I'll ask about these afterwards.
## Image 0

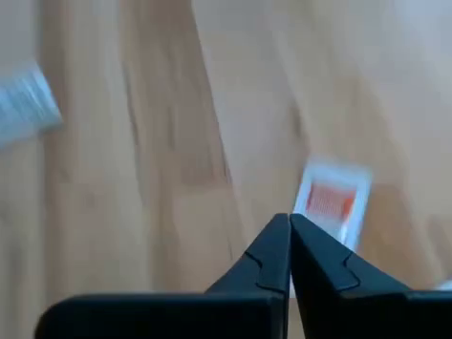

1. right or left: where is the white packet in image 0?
left
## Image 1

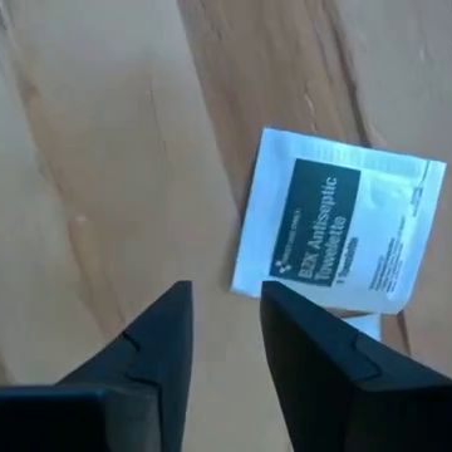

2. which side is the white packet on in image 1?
right
